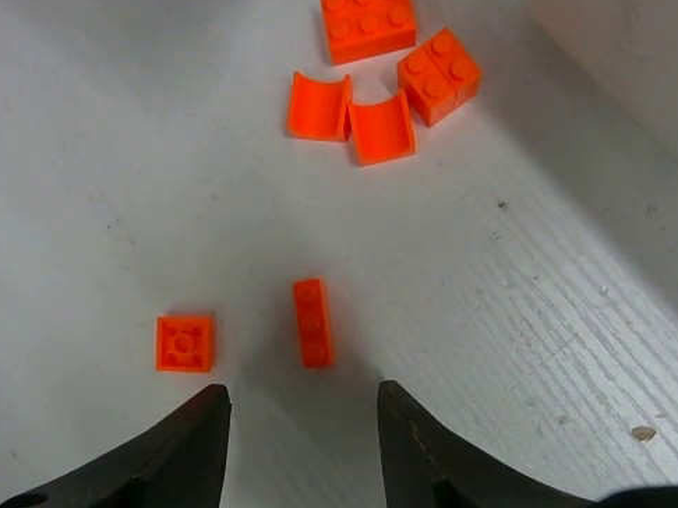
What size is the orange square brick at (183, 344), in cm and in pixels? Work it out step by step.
Physical size ≈ 1.7 cm
Edges: (156, 344), (212, 344)
Apparent size = 212 - 156 = 56 px
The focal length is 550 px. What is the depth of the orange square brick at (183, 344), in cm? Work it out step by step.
Depth = focal length * physical size / apparent size = 550 * 1.7 / 56 = 16.7 cm
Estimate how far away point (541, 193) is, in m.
0.147
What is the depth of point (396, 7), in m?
0.144
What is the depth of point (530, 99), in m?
0.147
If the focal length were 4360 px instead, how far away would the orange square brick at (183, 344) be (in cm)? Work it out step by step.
Depth = focal length * physical size / apparent size = 4360 * 1.7 / 56 = 132.4 cm
